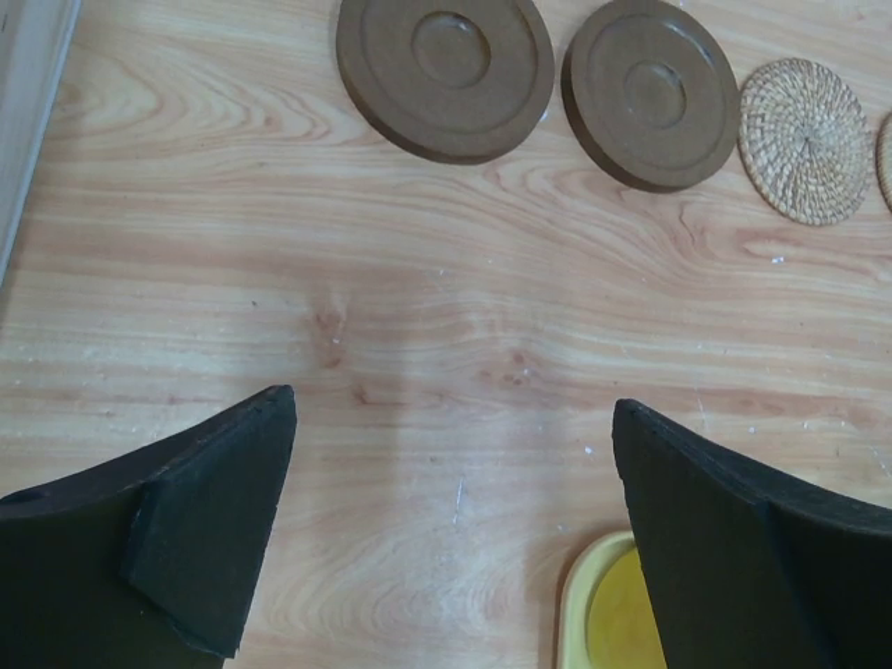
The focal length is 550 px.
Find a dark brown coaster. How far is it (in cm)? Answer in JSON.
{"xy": [450, 77], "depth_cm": 26.5}
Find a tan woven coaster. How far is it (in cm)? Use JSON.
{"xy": [806, 147], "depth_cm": 32.9}
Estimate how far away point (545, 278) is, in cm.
27.5
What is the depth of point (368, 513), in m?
0.24
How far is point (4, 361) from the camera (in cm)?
20.4
